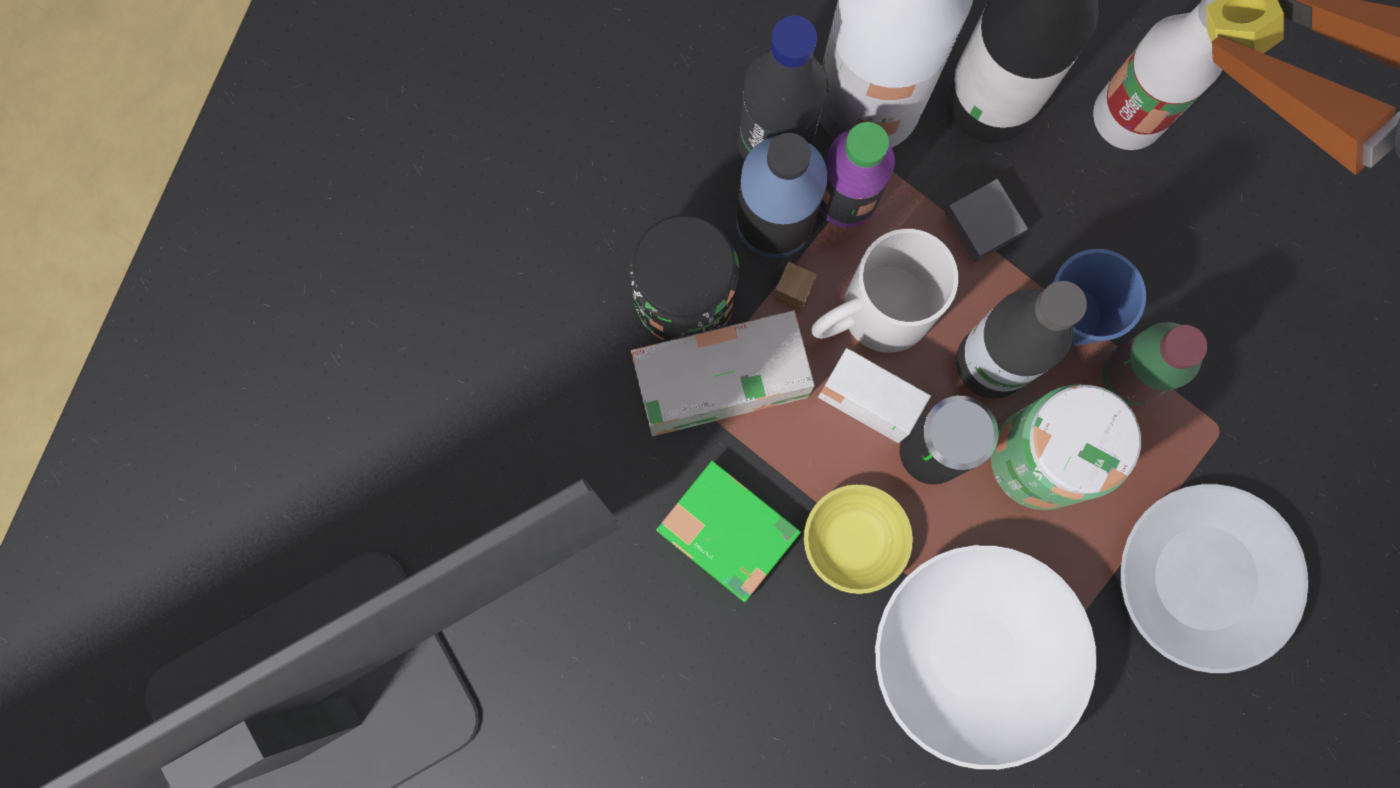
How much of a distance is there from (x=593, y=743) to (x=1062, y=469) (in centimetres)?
41.5

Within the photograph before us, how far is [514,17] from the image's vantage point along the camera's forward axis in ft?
4.11

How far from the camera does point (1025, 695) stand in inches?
45.94

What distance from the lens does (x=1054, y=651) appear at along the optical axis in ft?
3.81

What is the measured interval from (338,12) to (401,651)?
53.7cm

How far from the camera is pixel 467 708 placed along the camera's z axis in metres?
1.16

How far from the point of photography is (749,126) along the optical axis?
1144 mm

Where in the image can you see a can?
(949,440)

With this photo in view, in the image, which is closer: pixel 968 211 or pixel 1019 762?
pixel 1019 762

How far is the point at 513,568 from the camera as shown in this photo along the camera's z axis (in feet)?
3.08

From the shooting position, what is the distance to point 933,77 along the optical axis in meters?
1.10

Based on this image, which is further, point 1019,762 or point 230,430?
point 230,430

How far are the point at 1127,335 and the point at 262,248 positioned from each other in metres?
0.70

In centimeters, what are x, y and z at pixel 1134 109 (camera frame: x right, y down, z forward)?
(33.4, -21.9, 116.3)

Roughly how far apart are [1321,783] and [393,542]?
74.5cm

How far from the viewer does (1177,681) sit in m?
1.18

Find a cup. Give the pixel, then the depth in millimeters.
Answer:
(1105,294), 1197 millimeters

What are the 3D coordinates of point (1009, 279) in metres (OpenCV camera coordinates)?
(0.250, -0.093, 1.223)

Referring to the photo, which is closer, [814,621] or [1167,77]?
[1167,77]
